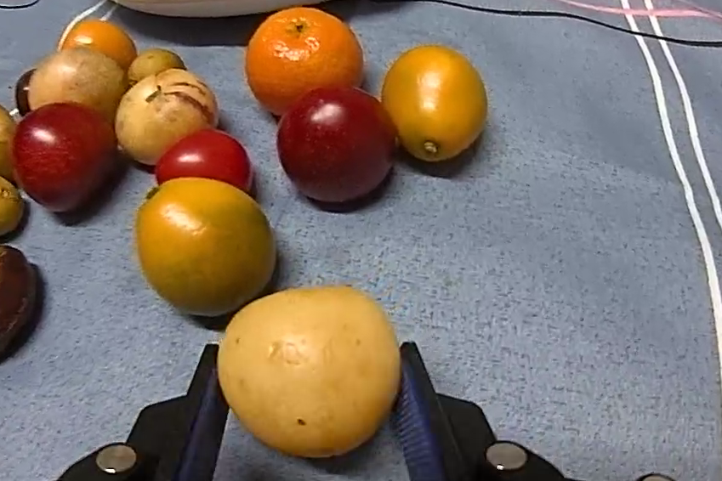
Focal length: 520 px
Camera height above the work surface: 13.3 cm
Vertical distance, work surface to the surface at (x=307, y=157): 2.0 cm
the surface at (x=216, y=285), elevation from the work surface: 2.1 cm
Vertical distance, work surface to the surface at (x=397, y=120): 1.7 cm
